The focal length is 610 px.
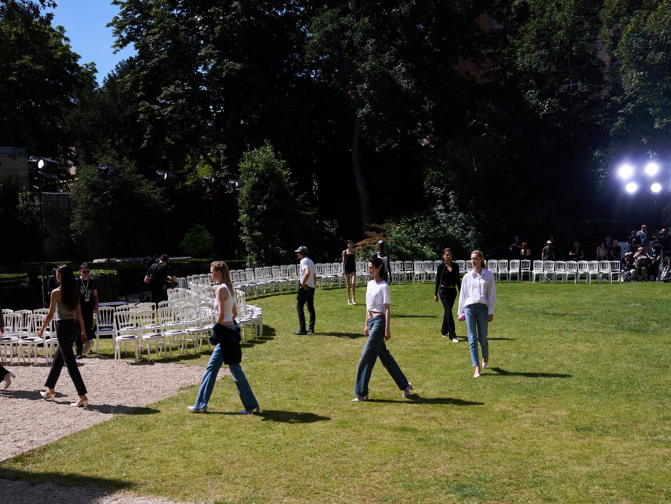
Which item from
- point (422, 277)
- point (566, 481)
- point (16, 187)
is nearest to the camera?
point (566, 481)

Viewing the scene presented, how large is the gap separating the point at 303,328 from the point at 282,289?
9.59 metres

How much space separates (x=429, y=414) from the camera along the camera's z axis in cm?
729

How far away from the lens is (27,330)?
11.8 metres

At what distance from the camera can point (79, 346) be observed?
11.0m

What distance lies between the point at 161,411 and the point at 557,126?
96.2ft

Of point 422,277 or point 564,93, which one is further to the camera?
point 564,93

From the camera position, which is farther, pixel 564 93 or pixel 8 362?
pixel 564 93

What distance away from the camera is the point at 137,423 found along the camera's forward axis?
23.5ft

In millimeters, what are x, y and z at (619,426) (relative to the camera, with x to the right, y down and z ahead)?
(3132, 1919, 6760)

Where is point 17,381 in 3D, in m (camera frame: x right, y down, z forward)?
(-5.02, 2.04, 9.61)

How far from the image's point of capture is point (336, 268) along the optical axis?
2381cm

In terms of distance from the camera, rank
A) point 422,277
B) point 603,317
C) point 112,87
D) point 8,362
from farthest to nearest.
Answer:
point 112,87
point 422,277
point 603,317
point 8,362

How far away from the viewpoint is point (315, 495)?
16.8 feet

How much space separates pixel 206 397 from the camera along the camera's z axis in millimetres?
7517

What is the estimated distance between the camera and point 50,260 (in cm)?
3318

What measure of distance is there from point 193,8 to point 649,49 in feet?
79.2

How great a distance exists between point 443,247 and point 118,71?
26.2 metres

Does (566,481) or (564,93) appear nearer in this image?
(566,481)

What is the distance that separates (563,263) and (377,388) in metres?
17.6

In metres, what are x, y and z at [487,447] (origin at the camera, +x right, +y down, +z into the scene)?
(1.52, 1.96, 6.14)

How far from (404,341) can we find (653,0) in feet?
70.9

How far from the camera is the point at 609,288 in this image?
2119cm
